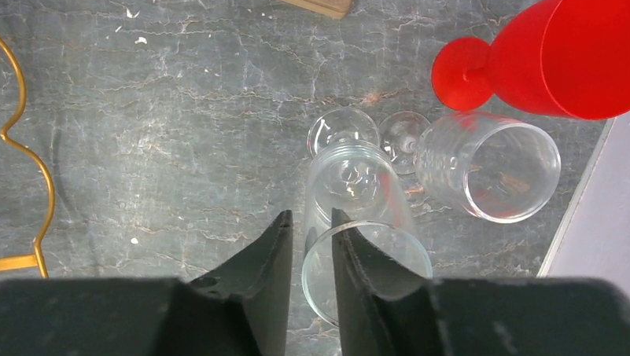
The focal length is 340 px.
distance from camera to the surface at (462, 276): 40.5 cm.
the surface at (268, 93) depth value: 34.3 cm.
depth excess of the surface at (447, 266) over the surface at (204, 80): 6.5 cm.
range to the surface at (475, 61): 34.6 cm.
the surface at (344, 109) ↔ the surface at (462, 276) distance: 24.4 cm.
